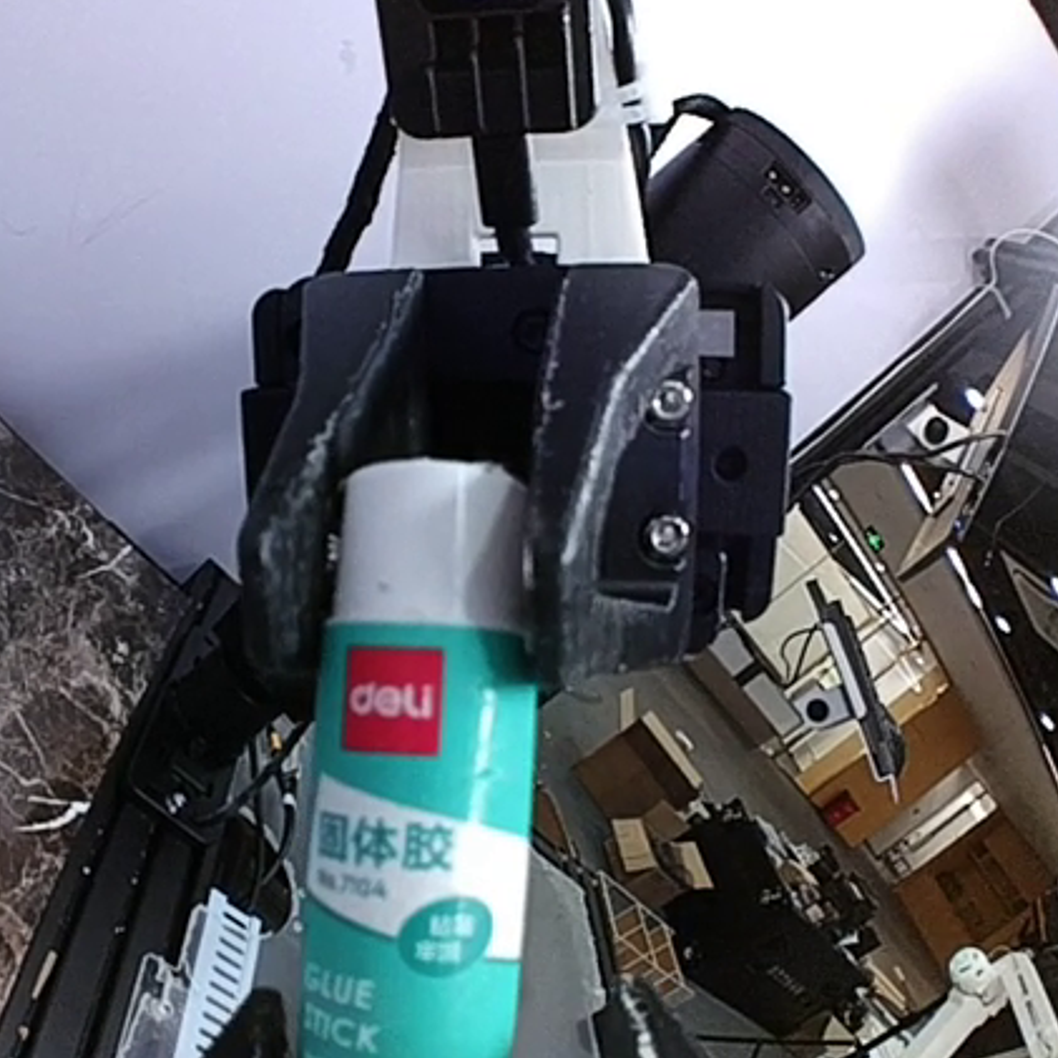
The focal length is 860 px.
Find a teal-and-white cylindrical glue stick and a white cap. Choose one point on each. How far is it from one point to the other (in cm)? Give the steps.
Teal-and-white cylindrical glue stick: at (428, 687), depth: about 7.8 cm
White cap: at (433, 529), depth: about 8.3 cm
Difference across the image: about 1.5 cm
Depth difference = 8.3 - 7.8 = 0.5 cm
Straight-line distance = sqrt(difference across the image^2 + depth difference^2) = sqrt(1.5^2 + 0.5^2) = 1.6 cm
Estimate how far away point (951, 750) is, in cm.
494.6
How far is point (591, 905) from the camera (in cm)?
89.1
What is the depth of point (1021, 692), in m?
4.932
